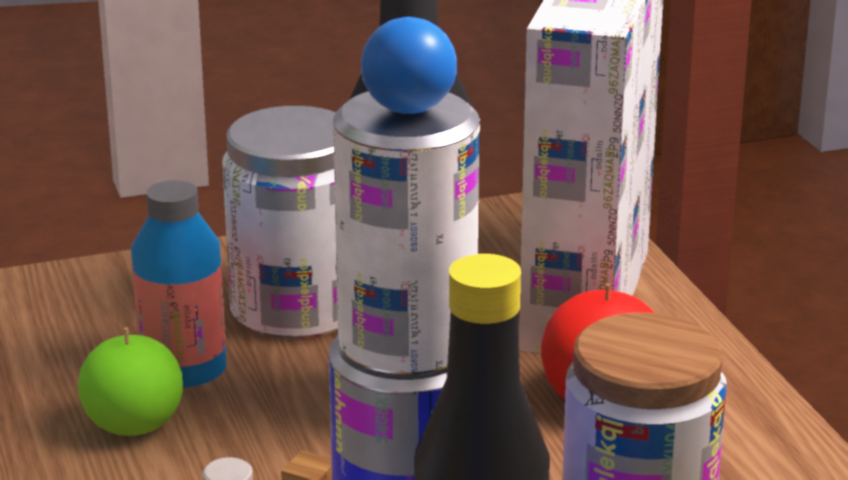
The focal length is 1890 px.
Looking at this photo, is the bottle at column 180, row 282 or the can at column 402, row 229 farther from where the picture was taken?
Answer:
The bottle
Find the depth of the jar at column 644, row 401.
Answer:
About 921 mm
I'd like the distance from the camera to the spot at pixel column 599, row 318.
Answer:
About 1090 mm
From the viewpoint of this shot, is the spot at pixel column 128, row 355 under 400 mm away?
Answer:
No
When you look at this photo, can you tell me which of the two, the spot at pixel column 367, row 153 or the spot at pixel column 219, row 224, is positioned farther away from the camera that took it?
Answer:
The spot at pixel column 219, row 224
Compute the depth of the spot at pixel column 9, row 191 in camera coordinates.
Answer:
About 3494 mm
Distance of the spot at pixel column 260, row 214 from the lens?
Answer:
About 1158 mm
Please compute the straight-line distance between the spot at pixel column 219, row 224 and the spot at pixel column 367, row 153.
Answer:
About 2566 mm
